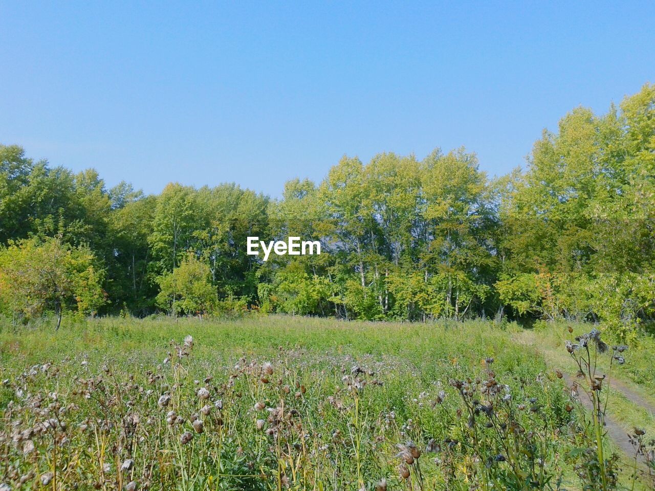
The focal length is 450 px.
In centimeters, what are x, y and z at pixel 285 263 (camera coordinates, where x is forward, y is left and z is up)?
(3291, 307, -128)

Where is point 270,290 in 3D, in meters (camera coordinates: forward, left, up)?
(33.59, 4.20, -3.36)

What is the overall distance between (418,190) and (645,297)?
19.6 metres

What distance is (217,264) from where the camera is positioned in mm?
35438

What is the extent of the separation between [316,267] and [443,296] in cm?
902

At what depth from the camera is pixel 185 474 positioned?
2.06 meters

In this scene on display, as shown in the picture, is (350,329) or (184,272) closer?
(350,329)

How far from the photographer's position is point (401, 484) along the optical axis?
2664 millimetres

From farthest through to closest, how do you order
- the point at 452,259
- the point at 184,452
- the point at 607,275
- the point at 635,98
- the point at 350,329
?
the point at 452,259 > the point at 635,98 > the point at 350,329 > the point at 607,275 > the point at 184,452

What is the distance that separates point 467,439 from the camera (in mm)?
3580

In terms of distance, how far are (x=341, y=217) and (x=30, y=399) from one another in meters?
29.0

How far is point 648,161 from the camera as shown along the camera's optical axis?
19.5 meters

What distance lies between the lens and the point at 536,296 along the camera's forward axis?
23.8 m

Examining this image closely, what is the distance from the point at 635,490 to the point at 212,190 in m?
45.6

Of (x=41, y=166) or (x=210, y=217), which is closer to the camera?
(x=41, y=166)

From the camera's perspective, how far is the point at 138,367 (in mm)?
7258

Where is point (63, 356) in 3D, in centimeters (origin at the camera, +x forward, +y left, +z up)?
(891, 520, -218)

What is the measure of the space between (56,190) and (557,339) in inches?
1271

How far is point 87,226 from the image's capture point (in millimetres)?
30812

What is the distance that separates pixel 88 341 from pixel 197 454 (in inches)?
459

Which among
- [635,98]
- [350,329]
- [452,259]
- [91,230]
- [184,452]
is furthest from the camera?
[91,230]

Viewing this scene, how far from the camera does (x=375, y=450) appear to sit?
3135mm

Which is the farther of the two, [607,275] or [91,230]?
[91,230]
